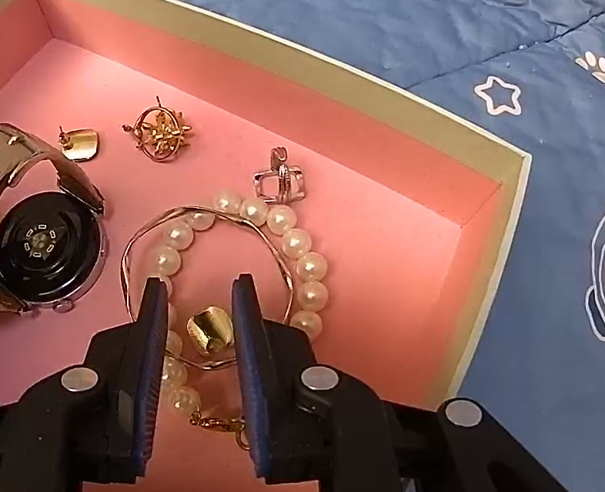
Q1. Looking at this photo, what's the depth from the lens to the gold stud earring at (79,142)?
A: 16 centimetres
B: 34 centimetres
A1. A

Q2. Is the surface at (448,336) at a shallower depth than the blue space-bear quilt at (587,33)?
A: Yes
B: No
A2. A

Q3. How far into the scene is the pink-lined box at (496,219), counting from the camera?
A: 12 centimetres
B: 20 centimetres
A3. A

